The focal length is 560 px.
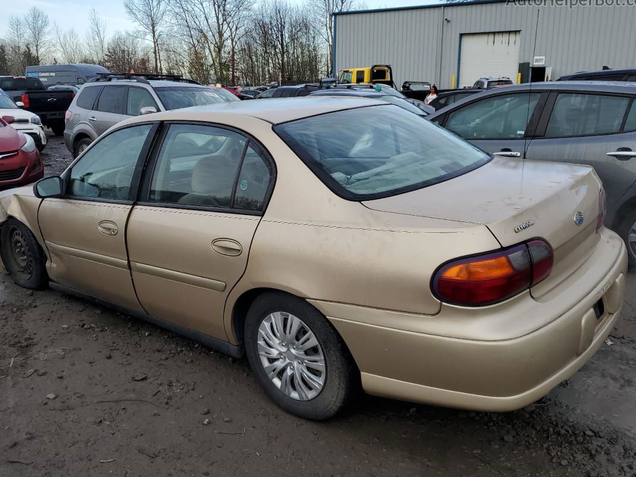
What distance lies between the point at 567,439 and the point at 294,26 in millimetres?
50553

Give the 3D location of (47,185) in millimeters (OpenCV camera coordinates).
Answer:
(-1919, -374, 3982)

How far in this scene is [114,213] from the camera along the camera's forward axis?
11.5 feet

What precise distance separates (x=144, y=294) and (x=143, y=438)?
93cm

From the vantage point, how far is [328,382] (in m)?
2.67

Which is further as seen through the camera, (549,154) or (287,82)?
(287,82)

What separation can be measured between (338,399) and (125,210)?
1.77 metres

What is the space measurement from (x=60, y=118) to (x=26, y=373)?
55.0 ft

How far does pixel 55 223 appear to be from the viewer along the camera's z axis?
4014 millimetres

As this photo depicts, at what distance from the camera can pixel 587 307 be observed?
7.96 ft

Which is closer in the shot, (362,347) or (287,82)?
(362,347)

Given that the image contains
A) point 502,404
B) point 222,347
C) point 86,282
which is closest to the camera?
point 502,404

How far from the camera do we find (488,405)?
2248mm

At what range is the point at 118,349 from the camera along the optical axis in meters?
3.74

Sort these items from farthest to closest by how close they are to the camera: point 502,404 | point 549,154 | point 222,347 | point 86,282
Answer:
1. point 549,154
2. point 86,282
3. point 222,347
4. point 502,404

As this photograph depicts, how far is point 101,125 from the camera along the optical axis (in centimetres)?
997

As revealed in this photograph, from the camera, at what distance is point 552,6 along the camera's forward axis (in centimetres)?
2830

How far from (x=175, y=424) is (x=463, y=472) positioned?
144cm

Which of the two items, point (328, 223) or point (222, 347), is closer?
point (328, 223)

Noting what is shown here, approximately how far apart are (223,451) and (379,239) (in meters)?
1.28

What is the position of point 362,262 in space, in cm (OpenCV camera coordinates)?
(19, 10, 234)

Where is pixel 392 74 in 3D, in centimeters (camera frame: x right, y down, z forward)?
(399, -885, 3024)

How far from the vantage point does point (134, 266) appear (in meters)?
3.42
